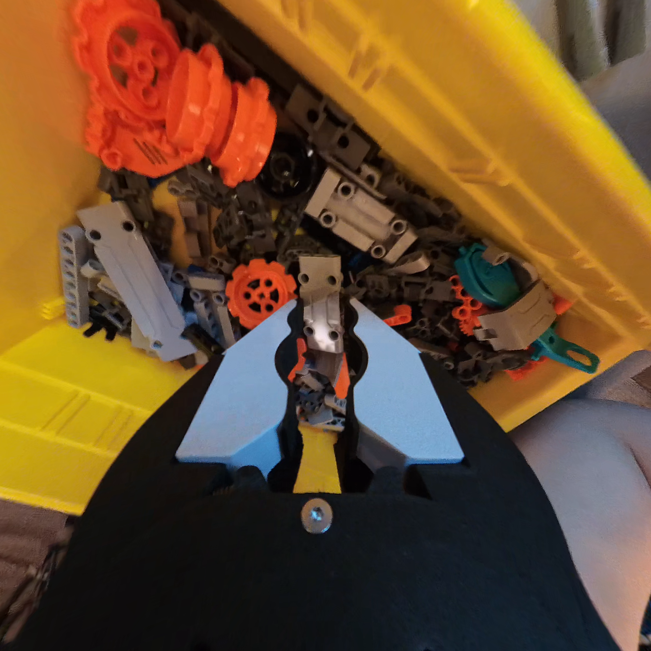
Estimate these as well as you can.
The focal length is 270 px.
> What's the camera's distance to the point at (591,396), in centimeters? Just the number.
24.0
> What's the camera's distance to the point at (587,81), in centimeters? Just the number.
12.8
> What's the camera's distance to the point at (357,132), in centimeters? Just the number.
12.1
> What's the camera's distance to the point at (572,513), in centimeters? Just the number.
17.2
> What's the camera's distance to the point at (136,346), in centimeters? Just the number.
17.4
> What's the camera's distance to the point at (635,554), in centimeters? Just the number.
16.0
